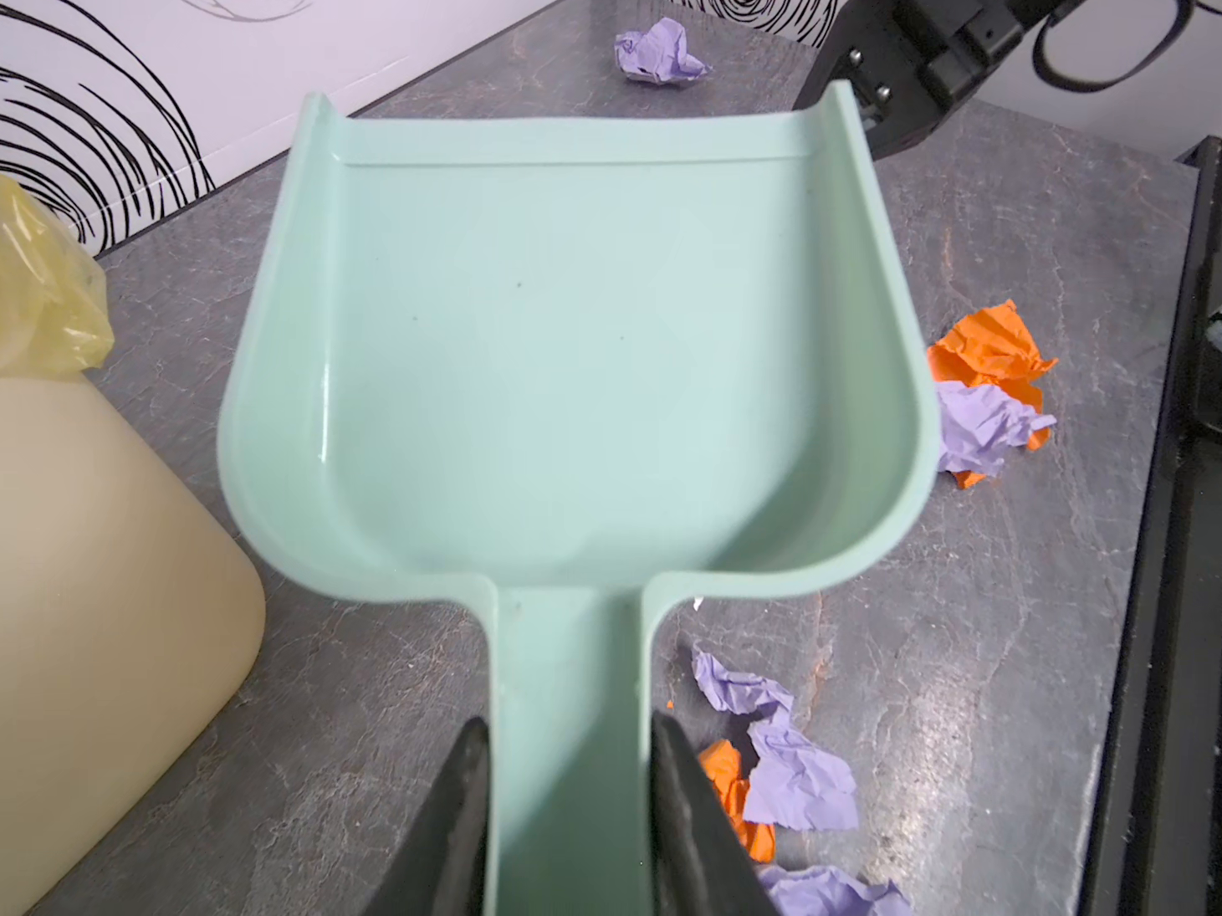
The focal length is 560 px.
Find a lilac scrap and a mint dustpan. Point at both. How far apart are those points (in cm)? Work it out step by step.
Lilac scrap: pixel (654, 60), depth ~ 59.9 cm
Mint dustpan: pixel (581, 398), depth ~ 13.8 cm
Gap across the image ~ 36.5 cm
Depth gap = 59.9 - 13.8 = 46.1 cm
Straight-line distance = sqrt(gap across the image**2 + depth gap**2) = sqrt(36.5**2 + 46.1**2) = 58.8 cm
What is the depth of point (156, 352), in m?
0.40
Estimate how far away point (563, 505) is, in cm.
13.1
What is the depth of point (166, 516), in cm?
21.2
